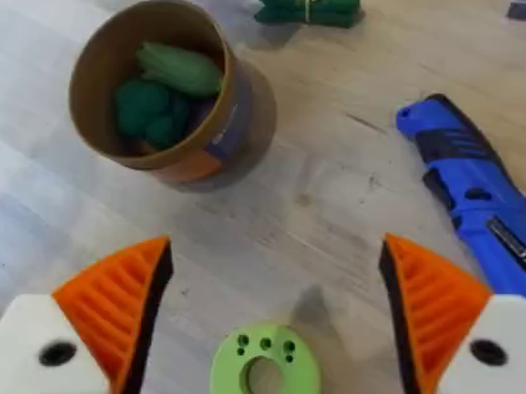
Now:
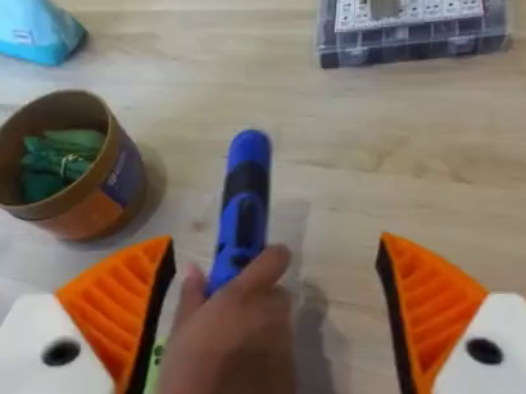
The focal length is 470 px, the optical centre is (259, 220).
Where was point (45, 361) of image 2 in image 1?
on the gripper
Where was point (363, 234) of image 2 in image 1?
[364, 342]
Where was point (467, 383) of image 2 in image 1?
on the gripper
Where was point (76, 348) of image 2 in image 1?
on the gripper
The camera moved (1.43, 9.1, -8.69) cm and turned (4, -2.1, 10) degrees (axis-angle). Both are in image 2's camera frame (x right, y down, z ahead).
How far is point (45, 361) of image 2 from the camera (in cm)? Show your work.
Same point in image 1: it moves with the camera, so can't triangulate
Estimated depth: about 11.8 cm
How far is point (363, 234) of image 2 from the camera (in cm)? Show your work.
Same point in image 1: (364, 342)
Lens distortion: small
Corrected for the turn = (364, 342) rotated by (-4, 2.1, -10) degrees = (408, 357)
Disparity in y = 357 - 234 = 123 px
Pixels from centre = 357 - 220 = 137 px
Depth = (focal length * move down - pixels from centre * move ahead) / disparity = (470 * 9.1 - 137 * (-8.69)) / 123 = (4277 - (-1190.53)) / 123 = 5467.53 / 123 = 44.5 cm
